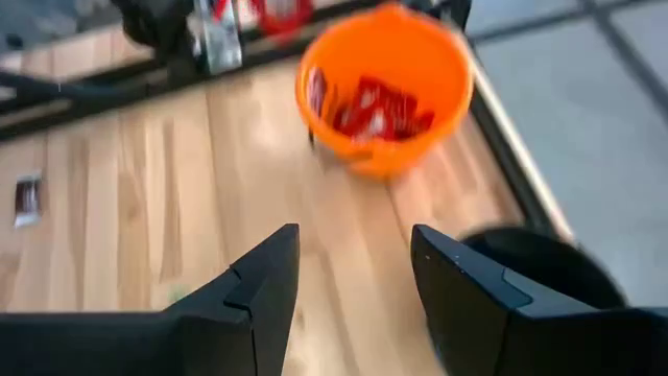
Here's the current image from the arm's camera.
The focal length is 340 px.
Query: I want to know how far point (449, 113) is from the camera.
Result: 33.8 cm
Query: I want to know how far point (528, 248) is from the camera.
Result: 28.4 cm
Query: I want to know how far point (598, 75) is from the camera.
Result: 138.9 cm
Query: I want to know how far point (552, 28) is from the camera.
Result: 151.4 cm
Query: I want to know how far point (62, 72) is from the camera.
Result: 56.7 cm
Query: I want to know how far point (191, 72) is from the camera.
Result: 50.4 cm
